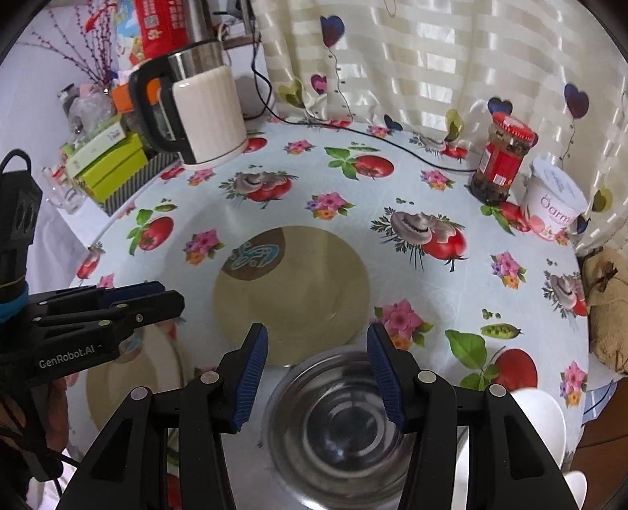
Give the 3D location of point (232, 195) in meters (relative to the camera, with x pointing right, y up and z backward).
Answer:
(-0.119, 0.088, -0.347)

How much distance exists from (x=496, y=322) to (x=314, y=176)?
1.010ft

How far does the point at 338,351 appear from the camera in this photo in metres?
0.165

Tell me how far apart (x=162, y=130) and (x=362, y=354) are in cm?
43.7

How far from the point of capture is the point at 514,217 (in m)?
0.286

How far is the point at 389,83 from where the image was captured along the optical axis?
340mm

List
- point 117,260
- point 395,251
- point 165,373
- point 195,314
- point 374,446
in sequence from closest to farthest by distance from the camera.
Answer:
point 374,446, point 165,373, point 195,314, point 395,251, point 117,260

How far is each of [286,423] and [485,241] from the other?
301 millimetres

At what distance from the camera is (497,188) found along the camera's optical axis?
0.896 feet

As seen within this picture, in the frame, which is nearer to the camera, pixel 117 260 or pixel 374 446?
pixel 374 446

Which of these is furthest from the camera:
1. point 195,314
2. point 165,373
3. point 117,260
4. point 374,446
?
point 117,260

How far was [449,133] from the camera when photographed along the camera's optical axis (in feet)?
1.249

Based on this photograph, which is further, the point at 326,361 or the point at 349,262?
the point at 349,262

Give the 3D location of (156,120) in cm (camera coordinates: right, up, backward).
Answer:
(-23.9, 20.8, -28.2)

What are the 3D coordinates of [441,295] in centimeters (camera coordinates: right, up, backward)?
(12.9, -4.0, -22.6)

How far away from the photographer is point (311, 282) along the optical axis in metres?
0.240

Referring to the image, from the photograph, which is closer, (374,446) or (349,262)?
(374,446)

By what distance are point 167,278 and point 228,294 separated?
10.4 cm

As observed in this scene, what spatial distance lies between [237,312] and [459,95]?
46.7cm

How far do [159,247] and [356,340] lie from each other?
283mm

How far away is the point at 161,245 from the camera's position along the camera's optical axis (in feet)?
0.994

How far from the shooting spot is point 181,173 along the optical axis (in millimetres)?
412

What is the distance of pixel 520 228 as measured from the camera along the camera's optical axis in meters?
0.272
